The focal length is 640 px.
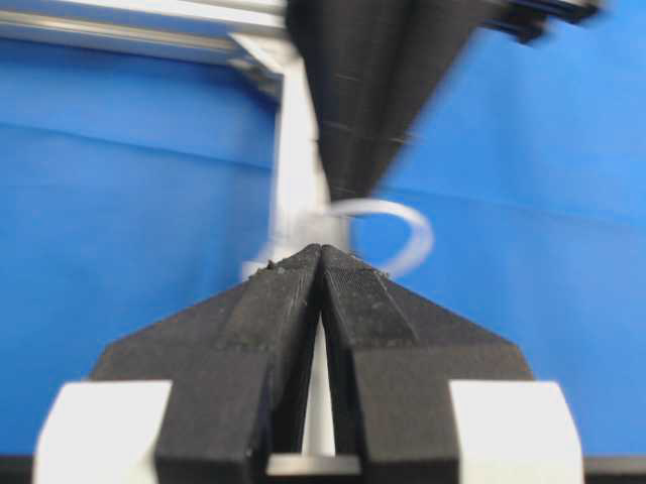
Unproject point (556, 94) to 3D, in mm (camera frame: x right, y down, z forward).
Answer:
(149, -88, 391)

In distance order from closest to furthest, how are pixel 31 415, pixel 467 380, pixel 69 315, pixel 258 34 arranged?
1. pixel 467 380
2. pixel 31 415
3. pixel 69 315
4. pixel 258 34

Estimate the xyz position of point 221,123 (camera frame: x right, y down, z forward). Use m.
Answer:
(-0.045, -0.058, 0.324)

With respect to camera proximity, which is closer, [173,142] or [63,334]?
[63,334]

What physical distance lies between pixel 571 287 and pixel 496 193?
0.061 meters

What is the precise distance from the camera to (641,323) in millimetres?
294

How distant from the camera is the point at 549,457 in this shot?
0.061 metres

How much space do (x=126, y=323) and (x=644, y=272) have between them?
0.244 meters

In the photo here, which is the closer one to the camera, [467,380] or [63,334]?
[467,380]

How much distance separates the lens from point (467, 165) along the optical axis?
338 mm

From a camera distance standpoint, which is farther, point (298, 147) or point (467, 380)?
point (298, 147)

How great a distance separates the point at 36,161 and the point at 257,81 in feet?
0.382

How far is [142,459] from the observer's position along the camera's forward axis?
0.061 m

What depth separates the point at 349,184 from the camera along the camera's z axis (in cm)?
19.6

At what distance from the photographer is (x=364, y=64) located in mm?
186

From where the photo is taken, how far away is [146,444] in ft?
0.203

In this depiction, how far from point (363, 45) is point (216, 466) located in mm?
148

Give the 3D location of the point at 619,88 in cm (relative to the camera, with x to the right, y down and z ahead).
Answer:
(19.6, -9.5, 40.7)

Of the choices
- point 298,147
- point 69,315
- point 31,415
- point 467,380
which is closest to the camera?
point 467,380

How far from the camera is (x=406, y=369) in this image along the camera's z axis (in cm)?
7.1

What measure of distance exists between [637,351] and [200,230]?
0.201 metres

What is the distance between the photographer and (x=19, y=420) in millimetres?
218
